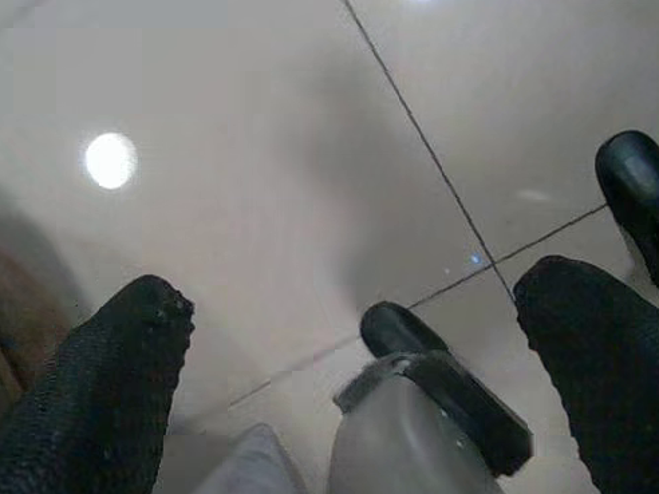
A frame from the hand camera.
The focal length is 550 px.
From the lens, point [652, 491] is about 6.7 cm away.
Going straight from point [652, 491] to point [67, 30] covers 74.4 cm.
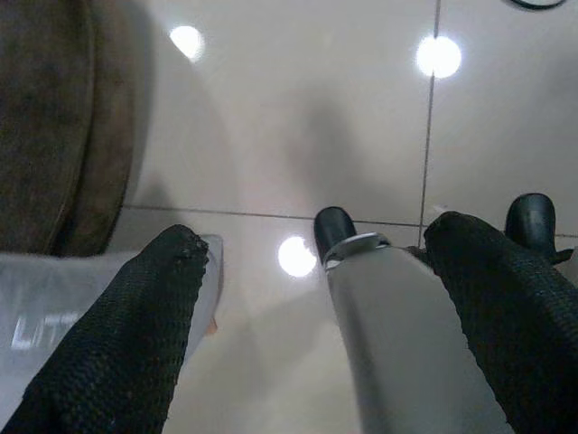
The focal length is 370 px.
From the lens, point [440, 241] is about 10.1 cm away.
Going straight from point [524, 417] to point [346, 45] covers 60.6 cm.
